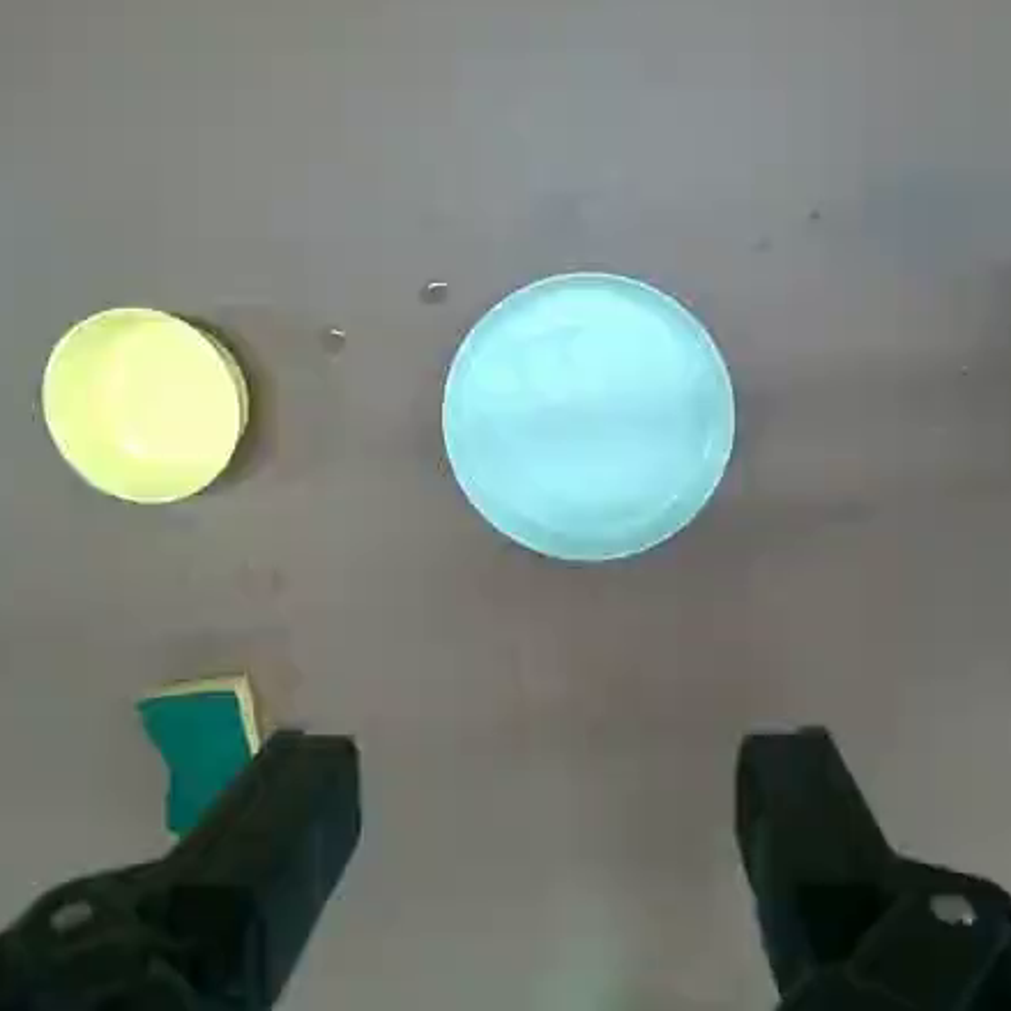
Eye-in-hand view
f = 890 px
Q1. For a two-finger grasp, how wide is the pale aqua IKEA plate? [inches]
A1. 7.3

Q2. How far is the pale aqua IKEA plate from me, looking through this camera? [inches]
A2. 22.8

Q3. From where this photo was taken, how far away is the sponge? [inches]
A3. 23.6

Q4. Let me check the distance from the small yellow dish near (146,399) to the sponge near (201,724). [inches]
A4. 8.7

